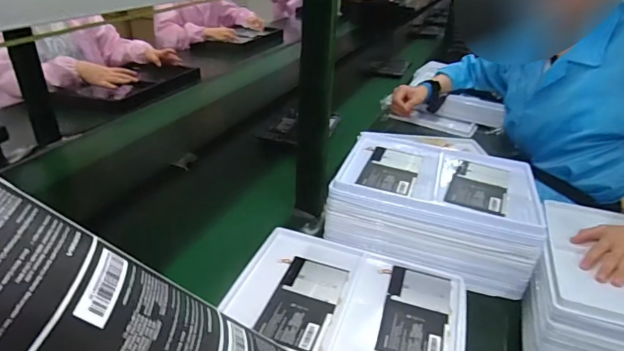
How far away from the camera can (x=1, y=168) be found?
0.97 metres

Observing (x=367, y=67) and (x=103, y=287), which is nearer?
(x=103, y=287)

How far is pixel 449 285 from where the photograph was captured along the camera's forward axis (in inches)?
25.97

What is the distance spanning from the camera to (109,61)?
1643mm

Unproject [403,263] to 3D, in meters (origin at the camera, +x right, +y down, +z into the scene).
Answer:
(0.148, 0.143, 0.688)

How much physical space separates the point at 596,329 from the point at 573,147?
1.783 ft

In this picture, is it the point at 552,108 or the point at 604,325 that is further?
the point at 552,108

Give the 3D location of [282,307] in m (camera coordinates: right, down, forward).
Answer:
(-0.041, 0.183, 0.591)

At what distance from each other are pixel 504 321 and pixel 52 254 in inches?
24.45

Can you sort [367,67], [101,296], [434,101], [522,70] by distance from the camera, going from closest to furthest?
1. [101,296]
2. [522,70]
3. [434,101]
4. [367,67]

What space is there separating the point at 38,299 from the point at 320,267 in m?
0.52

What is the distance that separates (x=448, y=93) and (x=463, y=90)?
0.05 metres

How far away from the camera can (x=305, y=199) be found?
81.0 centimetres

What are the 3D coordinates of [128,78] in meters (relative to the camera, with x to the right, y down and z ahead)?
(-0.567, -0.299, 1.351)

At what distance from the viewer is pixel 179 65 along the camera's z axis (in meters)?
1.63

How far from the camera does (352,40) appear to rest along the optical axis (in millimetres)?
2354

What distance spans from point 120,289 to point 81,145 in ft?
3.60

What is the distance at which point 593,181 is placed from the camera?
38.91 inches

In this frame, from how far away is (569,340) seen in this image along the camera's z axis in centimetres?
57.4

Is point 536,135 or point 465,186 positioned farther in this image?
point 536,135

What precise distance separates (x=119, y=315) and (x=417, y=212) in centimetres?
54.2

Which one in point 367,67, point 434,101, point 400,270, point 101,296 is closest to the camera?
point 101,296

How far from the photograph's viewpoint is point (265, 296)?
1.979 feet
